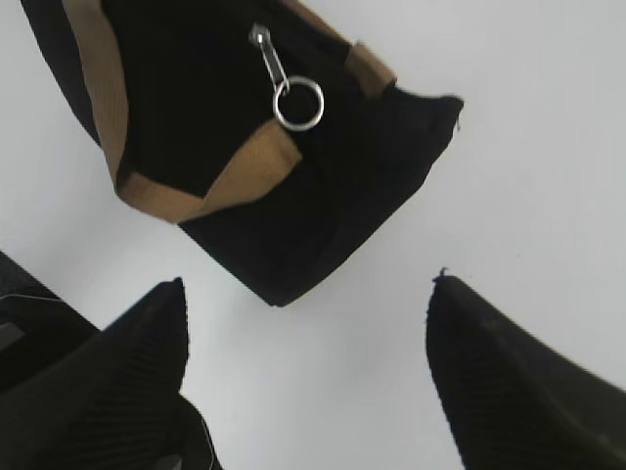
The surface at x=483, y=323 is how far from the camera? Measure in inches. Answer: Approximately 3.7 inches.
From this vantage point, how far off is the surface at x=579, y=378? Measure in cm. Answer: It's about 7.7 centimetres away.
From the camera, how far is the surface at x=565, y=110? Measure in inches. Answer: The surface at x=565, y=110 sits about 16.5 inches away.
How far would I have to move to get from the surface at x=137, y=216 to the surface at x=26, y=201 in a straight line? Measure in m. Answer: It's about 0.084 metres.
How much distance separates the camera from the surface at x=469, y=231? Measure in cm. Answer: Depth: 39.4 centimetres.
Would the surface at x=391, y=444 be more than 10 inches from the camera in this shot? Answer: yes
